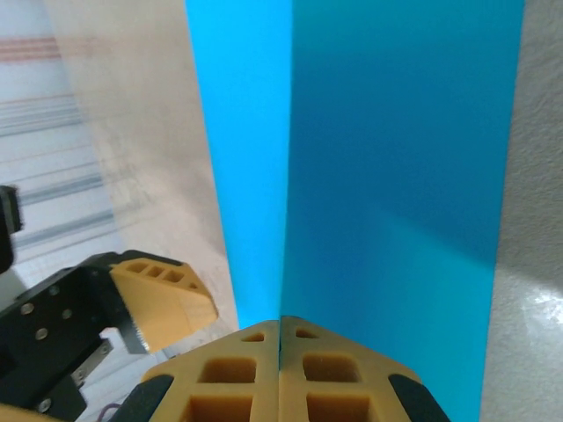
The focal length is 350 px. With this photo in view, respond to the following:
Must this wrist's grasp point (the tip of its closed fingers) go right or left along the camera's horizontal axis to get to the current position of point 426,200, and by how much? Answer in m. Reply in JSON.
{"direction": "right", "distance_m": 0.039}

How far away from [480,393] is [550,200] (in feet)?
0.22

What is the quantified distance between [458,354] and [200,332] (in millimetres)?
315

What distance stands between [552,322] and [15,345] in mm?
205

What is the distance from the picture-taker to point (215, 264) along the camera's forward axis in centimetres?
26.1

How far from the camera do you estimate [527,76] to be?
0.07m

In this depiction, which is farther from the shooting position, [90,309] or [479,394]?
[90,309]

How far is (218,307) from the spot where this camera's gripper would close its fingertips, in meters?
0.21

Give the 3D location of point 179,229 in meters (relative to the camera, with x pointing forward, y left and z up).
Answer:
(0.308, 0.089, -0.018)

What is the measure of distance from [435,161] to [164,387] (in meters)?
0.08

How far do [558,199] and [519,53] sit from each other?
0.03 m

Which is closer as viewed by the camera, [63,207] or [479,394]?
[479,394]

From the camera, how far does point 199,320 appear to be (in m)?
0.19

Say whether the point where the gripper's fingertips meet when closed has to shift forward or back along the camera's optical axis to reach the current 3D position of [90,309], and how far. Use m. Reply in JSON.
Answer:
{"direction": "forward", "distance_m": 0.106}

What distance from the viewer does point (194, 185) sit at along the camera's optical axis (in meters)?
0.24

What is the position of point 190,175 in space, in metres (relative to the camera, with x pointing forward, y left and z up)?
(0.243, 0.062, 0.023)

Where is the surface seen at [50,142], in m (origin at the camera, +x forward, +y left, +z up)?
(0.562, 0.375, 0.108)

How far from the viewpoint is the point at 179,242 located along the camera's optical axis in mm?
323

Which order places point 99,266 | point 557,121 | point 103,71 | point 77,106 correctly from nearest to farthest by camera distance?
point 557,121 → point 99,266 → point 103,71 → point 77,106

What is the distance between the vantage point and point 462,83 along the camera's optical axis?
0.253 ft

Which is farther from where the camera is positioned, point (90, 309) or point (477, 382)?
point (90, 309)

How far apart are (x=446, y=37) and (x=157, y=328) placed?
0.638 feet

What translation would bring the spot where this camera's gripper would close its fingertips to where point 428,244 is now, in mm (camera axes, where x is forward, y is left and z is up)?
(3, -41, 24)

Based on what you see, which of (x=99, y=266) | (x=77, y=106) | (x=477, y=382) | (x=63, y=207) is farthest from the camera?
(x=63, y=207)

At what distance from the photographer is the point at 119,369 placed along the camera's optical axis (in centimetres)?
76.0

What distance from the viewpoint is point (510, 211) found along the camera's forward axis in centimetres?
8.1

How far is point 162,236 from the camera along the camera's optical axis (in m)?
0.37
